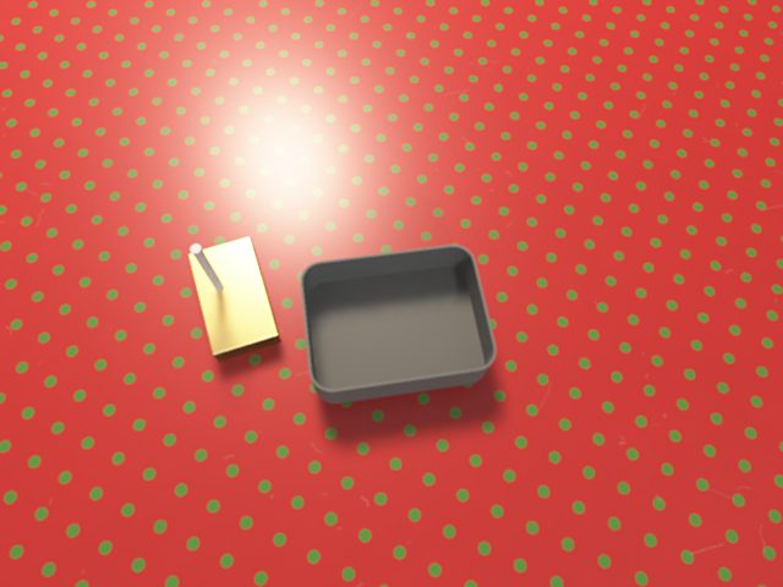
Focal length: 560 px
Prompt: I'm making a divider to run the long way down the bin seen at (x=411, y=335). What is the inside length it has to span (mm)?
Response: 117 mm.

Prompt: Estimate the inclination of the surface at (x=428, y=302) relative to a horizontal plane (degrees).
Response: 0 degrees.

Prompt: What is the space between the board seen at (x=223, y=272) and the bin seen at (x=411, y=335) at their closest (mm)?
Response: 19 mm.

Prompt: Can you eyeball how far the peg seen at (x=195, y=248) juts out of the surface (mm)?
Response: 58 mm.

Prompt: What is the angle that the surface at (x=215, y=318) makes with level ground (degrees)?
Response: 0 degrees.

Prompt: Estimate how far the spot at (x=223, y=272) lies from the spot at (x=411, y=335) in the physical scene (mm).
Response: 140 mm.

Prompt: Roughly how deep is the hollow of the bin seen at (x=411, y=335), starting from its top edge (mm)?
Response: 31 mm.

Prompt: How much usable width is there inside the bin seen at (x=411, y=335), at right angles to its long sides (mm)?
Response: 88 mm.

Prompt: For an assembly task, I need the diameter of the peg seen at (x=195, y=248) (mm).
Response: 6 mm.

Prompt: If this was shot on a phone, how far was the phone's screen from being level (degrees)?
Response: 23 degrees.

